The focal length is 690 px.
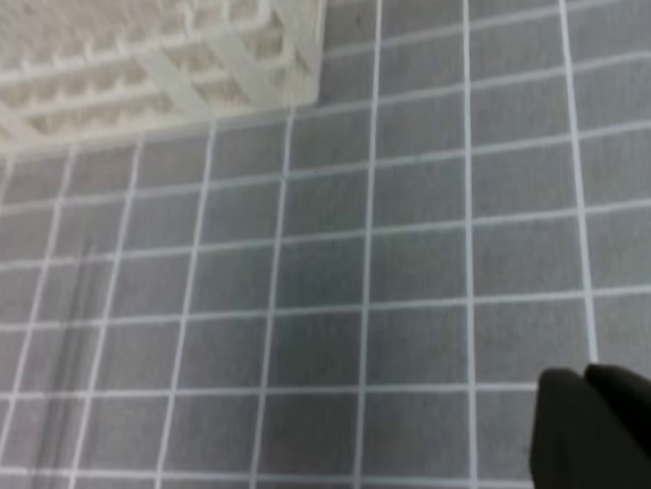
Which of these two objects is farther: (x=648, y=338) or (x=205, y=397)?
(x=205, y=397)

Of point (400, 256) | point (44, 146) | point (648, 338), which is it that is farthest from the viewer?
point (44, 146)

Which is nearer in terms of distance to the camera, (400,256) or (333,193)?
(400,256)

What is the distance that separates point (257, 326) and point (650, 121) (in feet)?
0.663

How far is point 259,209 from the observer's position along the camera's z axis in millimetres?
365

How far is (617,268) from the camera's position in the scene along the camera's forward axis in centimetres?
28.9

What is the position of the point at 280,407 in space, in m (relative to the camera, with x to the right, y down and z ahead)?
(-0.021, 0.075, 0.313)

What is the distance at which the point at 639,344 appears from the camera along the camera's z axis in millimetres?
274

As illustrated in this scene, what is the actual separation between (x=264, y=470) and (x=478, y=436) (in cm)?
9.5

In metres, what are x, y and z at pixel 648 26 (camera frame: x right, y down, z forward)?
(0.152, -0.102, 0.334)

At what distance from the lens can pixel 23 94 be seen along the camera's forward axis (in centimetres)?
39.9

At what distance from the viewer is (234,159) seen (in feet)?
1.265

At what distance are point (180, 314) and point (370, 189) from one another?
11.6 centimetres

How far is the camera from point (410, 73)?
0.370 m

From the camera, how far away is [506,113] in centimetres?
34.0

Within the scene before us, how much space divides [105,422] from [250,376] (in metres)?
0.079

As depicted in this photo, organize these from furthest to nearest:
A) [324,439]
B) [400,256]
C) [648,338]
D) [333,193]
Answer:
[333,193] → [400,256] → [324,439] → [648,338]

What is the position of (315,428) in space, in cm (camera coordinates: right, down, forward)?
(-0.5, 8.1, 30.3)

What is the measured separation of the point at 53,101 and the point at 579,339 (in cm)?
31.0

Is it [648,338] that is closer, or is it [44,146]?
[648,338]

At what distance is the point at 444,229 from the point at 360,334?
63 millimetres

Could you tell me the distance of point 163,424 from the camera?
1.079 feet

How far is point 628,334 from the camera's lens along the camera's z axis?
0.276 metres
